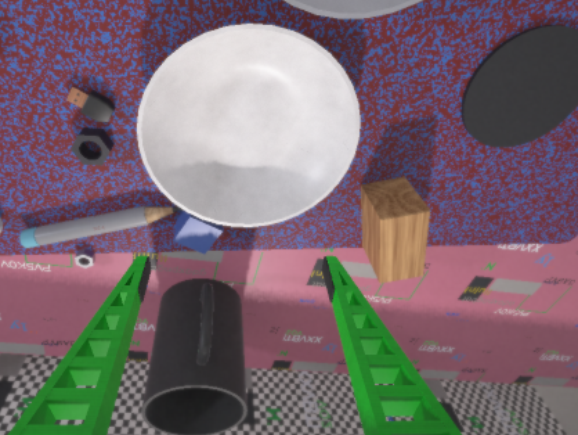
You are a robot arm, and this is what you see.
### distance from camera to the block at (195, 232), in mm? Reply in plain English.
The estimated depth of the block at (195, 232) from the camera is 301 millimeters.

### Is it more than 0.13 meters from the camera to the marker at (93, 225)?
yes

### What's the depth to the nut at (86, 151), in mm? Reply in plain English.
From where the picture was taken, the nut at (86, 151) is about 265 millimeters away.

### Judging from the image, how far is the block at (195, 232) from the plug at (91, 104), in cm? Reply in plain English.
The block at (195, 232) and the plug at (91, 104) are 12.8 centimeters apart.

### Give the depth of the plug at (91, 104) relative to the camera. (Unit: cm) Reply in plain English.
From where the picture was taken, the plug at (91, 104) is about 23.9 centimeters away.

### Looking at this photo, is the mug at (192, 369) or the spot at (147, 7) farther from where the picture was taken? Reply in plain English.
Out of the mug at (192, 369) and the spot at (147, 7), the one further from the camera is the mug at (192, 369).

